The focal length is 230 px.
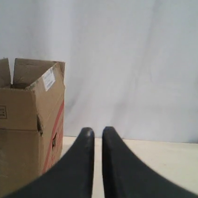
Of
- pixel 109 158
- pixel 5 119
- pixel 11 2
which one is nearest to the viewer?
pixel 109 158

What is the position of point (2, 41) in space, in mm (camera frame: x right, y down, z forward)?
(-249, -149, 583)

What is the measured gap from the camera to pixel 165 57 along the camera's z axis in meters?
0.626

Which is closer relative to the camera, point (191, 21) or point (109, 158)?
point (109, 158)

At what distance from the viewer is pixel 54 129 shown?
1.492ft

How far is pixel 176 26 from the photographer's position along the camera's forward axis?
1.958 ft

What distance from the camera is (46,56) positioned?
0.606 m

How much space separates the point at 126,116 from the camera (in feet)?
2.259

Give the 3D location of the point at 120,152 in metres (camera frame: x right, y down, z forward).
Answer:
(0.008, 0.021, 0.089)

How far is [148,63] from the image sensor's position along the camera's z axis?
62.9cm

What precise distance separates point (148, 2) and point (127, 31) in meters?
0.086

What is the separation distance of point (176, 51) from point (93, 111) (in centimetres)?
28.2

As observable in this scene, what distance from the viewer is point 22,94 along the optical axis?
12.20 inches

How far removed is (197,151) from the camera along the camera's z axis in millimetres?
703

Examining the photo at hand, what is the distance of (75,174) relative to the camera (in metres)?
0.072

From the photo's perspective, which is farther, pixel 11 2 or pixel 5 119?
pixel 11 2

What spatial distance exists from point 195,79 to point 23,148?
19.98 inches

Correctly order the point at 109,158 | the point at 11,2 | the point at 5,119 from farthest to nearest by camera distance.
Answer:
the point at 11,2 > the point at 5,119 > the point at 109,158

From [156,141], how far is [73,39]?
0.404 meters

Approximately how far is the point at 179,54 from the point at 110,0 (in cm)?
23.2

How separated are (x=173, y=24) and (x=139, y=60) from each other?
122 mm

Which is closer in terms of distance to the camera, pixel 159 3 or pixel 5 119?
pixel 5 119

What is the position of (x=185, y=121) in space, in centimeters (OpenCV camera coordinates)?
(25.8, 6.7, 70.3)
